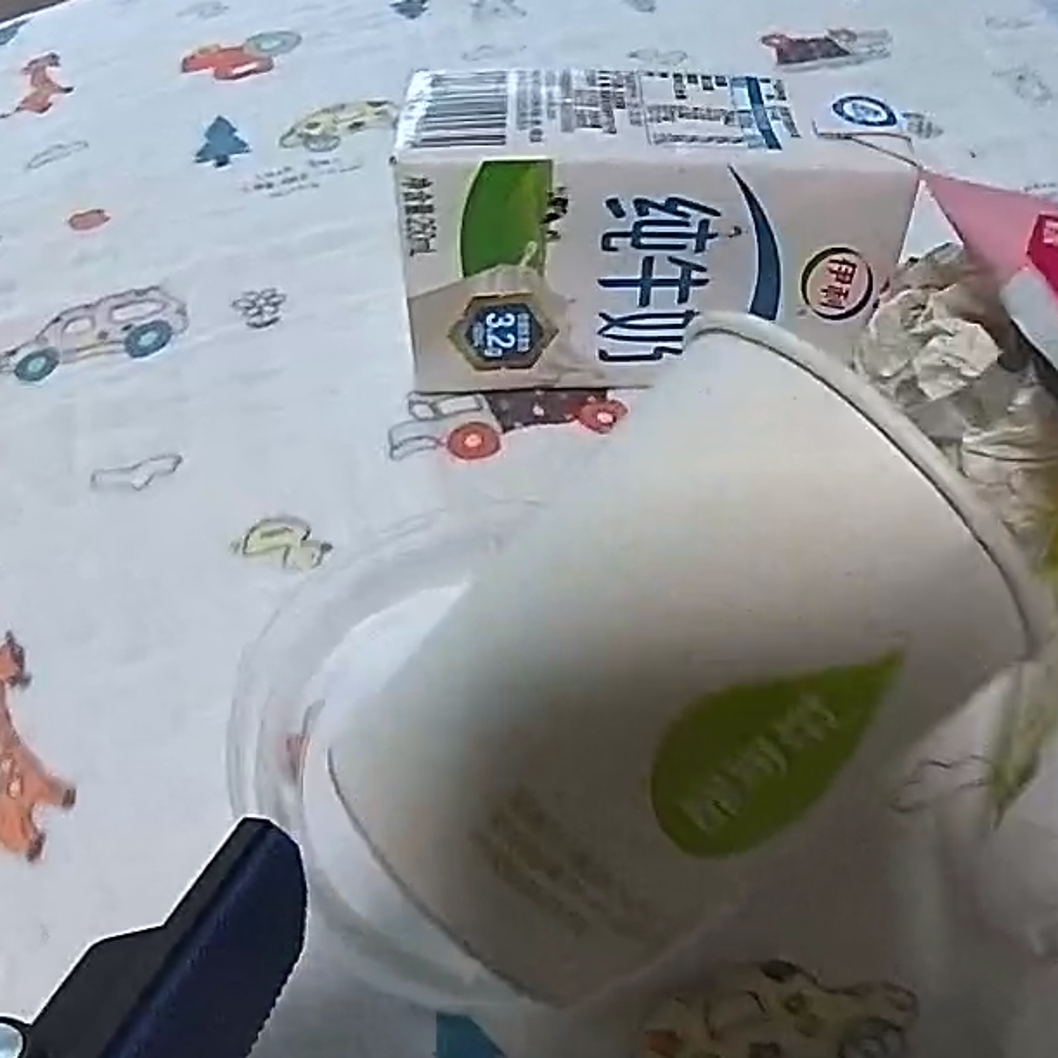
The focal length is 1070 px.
(1) how far apart the white paper cup at [767, 586] and the milk carton at [575, 219]
Report lengths in centimetres. Tell me briefly.
Solution: Roughly 11.1 centimeters in a straight line.
(2) Would you mind estimating how wide the white paper cup at [767, 586] is? Report lengths in centimetres. Tell me briefly.
Solution: Best guess: 5.5 centimeters.
(3) Measure longest side of the white paper cup at [767, 586]. Report lengths in centimetres. Tell me briefly.
Solution: It comes to about 8.3 centimeters.
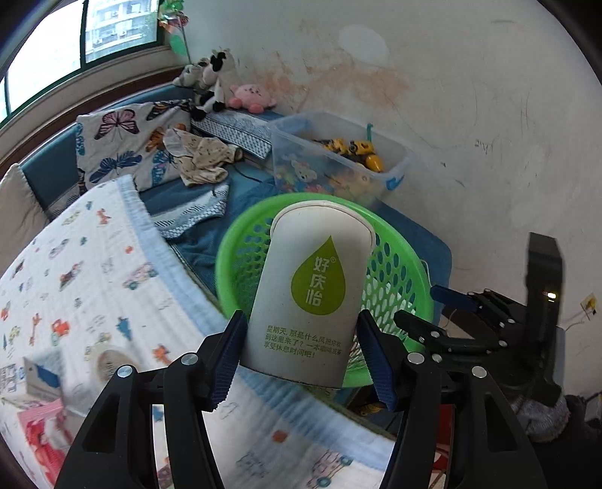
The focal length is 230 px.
(4) how far apart the white paper cup at [308, 299] and the green basket at [396, 284]
Report lengths in centimetres. Tell me briefly.
Solution: Roughly 27.2 centimeters in a straight line.
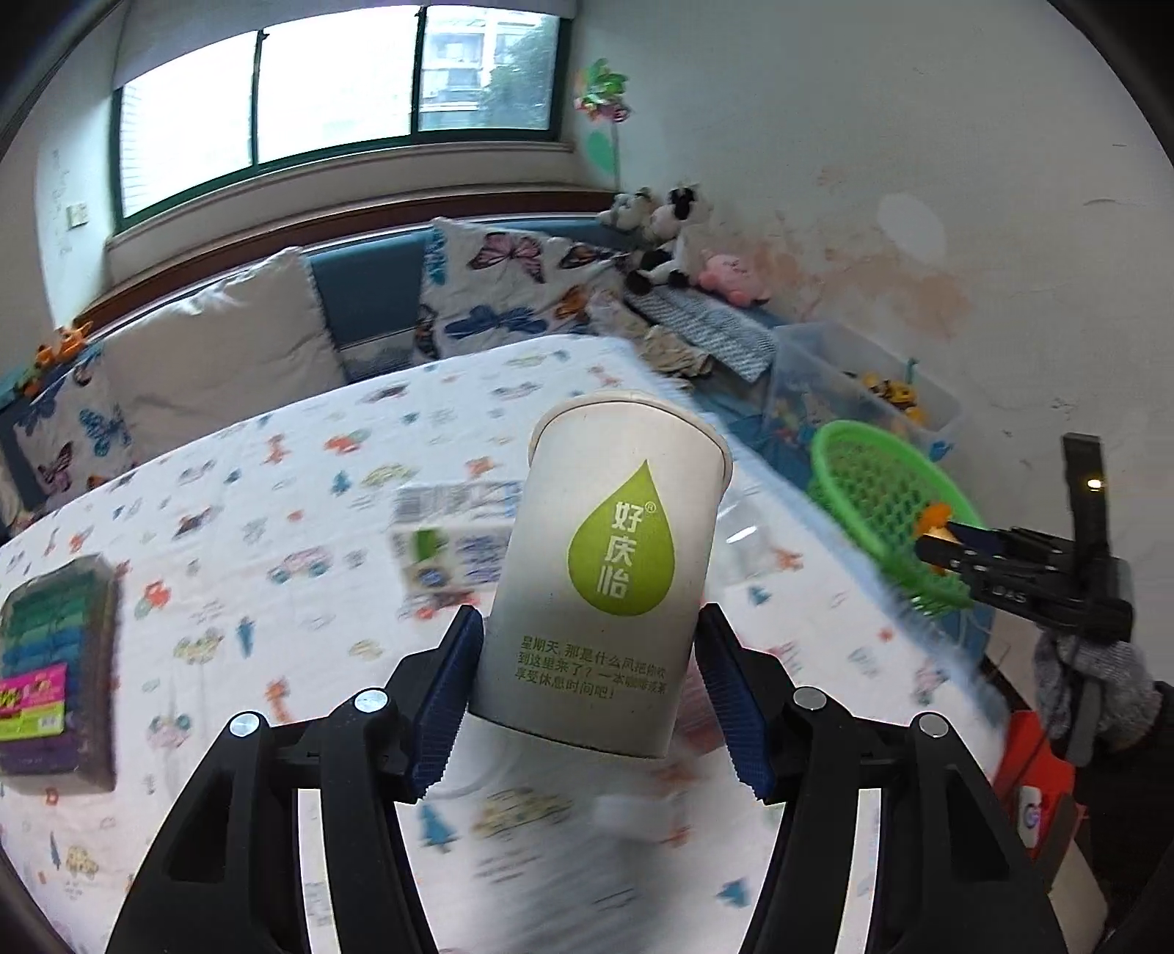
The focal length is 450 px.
(5) how far apart the green basket at [874, 481] and the white paper cup at [588, 634]
Report lengths in centimetres. Tell me briefly.
Solution: Roughly 56.9 centimeters in a straight line.
